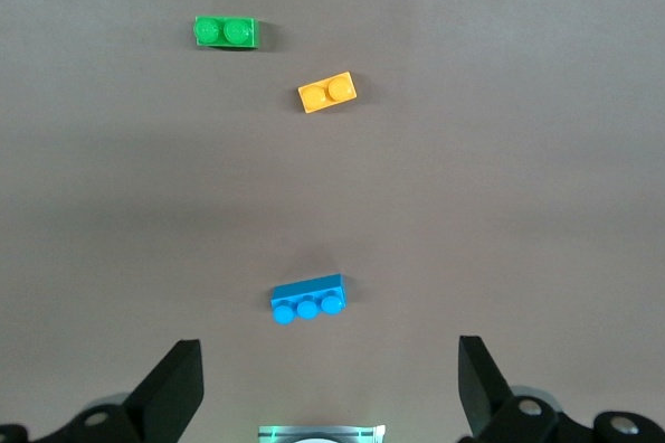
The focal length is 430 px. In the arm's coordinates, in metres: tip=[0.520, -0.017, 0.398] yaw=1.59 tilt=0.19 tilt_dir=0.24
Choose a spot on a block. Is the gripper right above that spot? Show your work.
Block: at (307, 299)
Spot straight below the gripper: (337, 144)
Gap right in the picture ≈ -0.044 m
Gap up in the picture ≈ -0.191 m
Picture right, in the arm's axes = (cos(yaw), sin(yaw)) = (cos(1.59), sin(1.59)) = (-0.019, 1.000)
Picture up, in the arm's axes = (-sin(yaw), cos(yaw)) = (-1.000, -0.019)
Move = gap right × picture right + gap up × picture up = -0.044 × (-0.019, 1.000) + (-0.191) × (-1.000, -0.019) = (0.192, -0.040) m
Goal = tip + move = (0.520, -0.017) + (0.192, -0.040) = (0.712, -0.057) m
Distance to move = √(0.192² + (-0.040)²) = 0.196 m
Lined up (within 0.02 m)? 0.196 ≥ 0.02, so no
